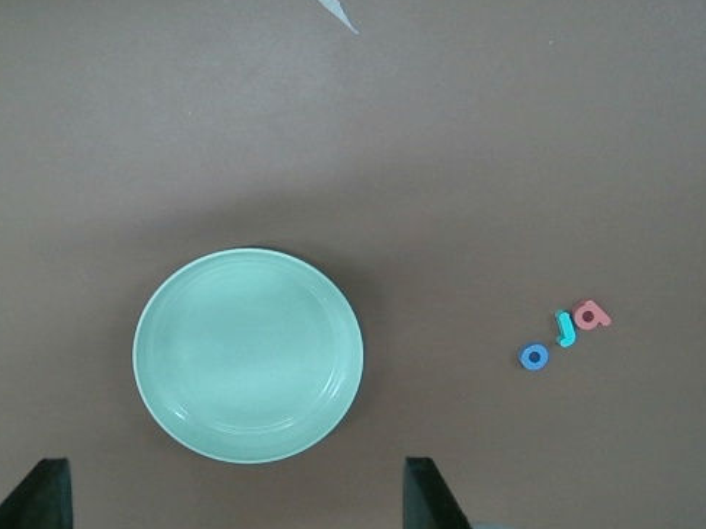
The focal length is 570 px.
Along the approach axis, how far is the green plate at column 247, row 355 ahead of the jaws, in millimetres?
341 millimetres.
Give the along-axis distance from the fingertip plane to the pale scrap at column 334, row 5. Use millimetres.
311 millimetres.
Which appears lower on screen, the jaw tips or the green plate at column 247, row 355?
The jaw tips.
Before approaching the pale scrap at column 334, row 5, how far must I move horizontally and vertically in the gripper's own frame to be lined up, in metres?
Right by 0.058 metres, up by 0.240 metres.
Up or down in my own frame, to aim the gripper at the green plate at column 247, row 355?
Down.
